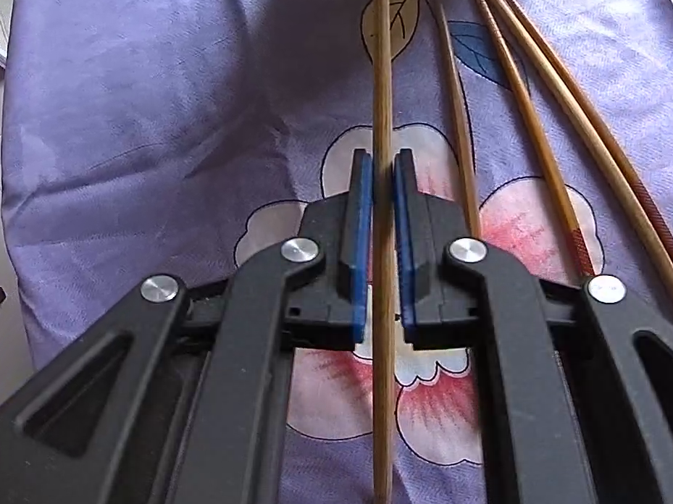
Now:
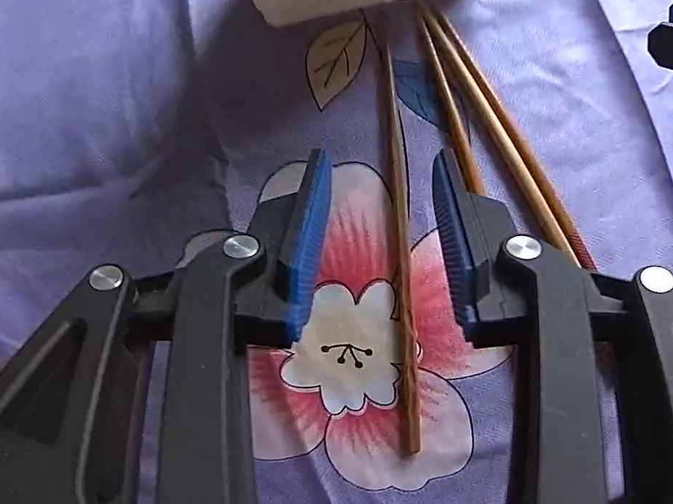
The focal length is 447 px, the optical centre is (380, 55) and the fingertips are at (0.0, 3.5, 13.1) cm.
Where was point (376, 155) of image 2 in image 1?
[438, 115]
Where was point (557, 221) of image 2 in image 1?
[622, 173]
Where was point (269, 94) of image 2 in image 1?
[326, 62]
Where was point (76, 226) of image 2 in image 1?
[132, 211]
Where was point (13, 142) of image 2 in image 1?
[62, 134]
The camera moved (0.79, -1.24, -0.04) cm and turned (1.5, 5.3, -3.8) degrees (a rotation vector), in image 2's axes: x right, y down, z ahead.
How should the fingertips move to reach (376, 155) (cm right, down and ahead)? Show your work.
In image 1: (438, 115)
Lens distortion: small
Corrected for the turn = (438, 115) rotated by (-1.5, -5.3, 3.8) degrees = (392, 129)
Parallax in y = 129 - 155 = -26 px
Pixels from centre = 129 - 55 = 74 px
Depth = (focal length * move down - pixels from centre * move ahead) / parallax = (447 * (-1.24) - 74 * (-0.04)) / (-26) = (-554.28 - (-2.96)) / (-26) = -551.32 / (-26) = 21.2 cm
Right of the camera = (x - centre x) * depth / focal length = (376 - 380) * 21.2 / 447 = -0.2 cm
Down from the camera = (y - centre y) * depth / focal length = (155 - 55) * 21.2 / 447 = 4.7 cm
Offset = (right, down, depth) - fingertips = (-0.2, 4.7, 21.2) - (0.0, 3.5, 13.1) = (-0.2, 1.2, 8.1) cm
Between the fingers? no
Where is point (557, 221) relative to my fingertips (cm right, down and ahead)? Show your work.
In image 1: (622, 173)
Lens distortion: large, but it has little effect on this depth
Corrected for the turn = (622, 173) rotated by (-1.5, -5.3, 3.8) degrees = (564, 194)
Parallax in y = 194 - 221 = -27 px
Pixels from centre = 194 - 55 = 139 px
Depth = (focal length * move down - pixels from centre * move ahead) / parallax = (447 * (-1.24) - 139 * (-0.04)) / (-27) = (-554.28 - (-5.56)) / (-27) = -548.72 / (-27) = 20.3 cm
Right of the camera ≈ 9.0 cm
Down from the camera ≈ 8.5 cm
Offset = (right, down, depth) - fingertips = (9.0, 8.5, 20.3) - (0.0, 3.5, 13.1) = (9.0, 5.0, 7.2) cm
Between the fingers? no
